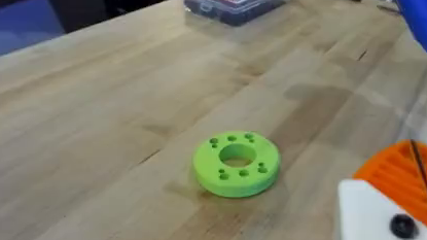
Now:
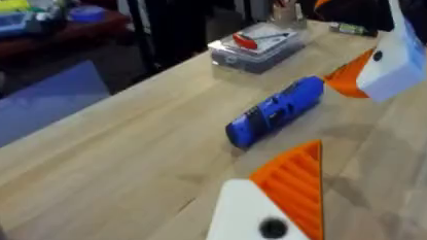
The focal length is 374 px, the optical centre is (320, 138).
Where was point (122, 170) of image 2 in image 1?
[79, 114]
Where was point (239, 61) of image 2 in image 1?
[214, 10]
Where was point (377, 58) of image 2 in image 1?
moved
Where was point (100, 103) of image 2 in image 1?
[55, 40]
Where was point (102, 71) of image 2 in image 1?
[58, 9]
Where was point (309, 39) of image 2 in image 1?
out of view
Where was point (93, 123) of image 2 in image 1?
[46, 60]
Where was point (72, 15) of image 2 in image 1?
out of view
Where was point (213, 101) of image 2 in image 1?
[184, 50]
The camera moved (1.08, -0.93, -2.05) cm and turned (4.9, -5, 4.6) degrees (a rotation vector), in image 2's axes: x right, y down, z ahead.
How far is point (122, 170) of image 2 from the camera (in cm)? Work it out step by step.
Same point in image 1: (79, 114)
Lens distortion: small
With the camera's turn undone = (79, 114) rotated by (-4.9, 5, -4.6) degrees = (123, 164)
Shift in y = 164 - 170 = -6 px, too small to triangulate
Estimated depth ≈ 49.0 cm
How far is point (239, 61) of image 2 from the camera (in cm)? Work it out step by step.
Same point in image 1: (214, 10)
Lens distortion: small
With the camera's turn undone = (214, 10) rotated by (-4.9, 5, -4.6) degrees = (242, 54)
Shift in y = 54 - 61 = -7 px, too small to triangulate
Estimated depth ≈ 75.5 cm
